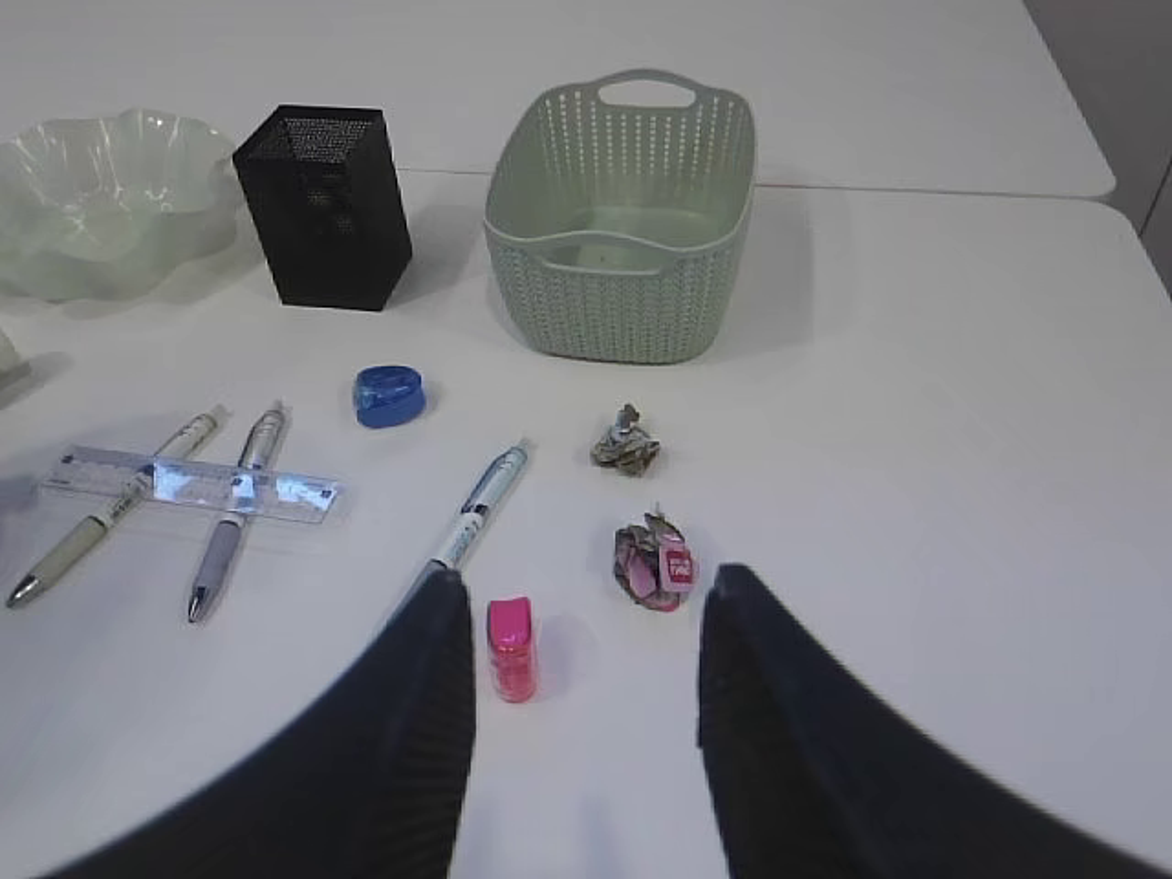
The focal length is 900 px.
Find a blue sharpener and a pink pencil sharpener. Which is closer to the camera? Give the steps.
Blue sharpener: at (389, 392), depth: about 51.0 cm
Pink pencil sharpener: at (510, 618), depth: about 37.7 cm
Depths: 37.7 < 51.0
Answer: pink pencil sharpener
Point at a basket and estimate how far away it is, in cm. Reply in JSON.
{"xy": [616, 215], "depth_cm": 67.6}
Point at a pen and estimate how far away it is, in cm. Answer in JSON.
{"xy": [193, 434], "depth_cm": 51.1}
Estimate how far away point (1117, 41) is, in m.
1.08
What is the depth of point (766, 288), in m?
0.60
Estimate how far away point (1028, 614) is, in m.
0.41
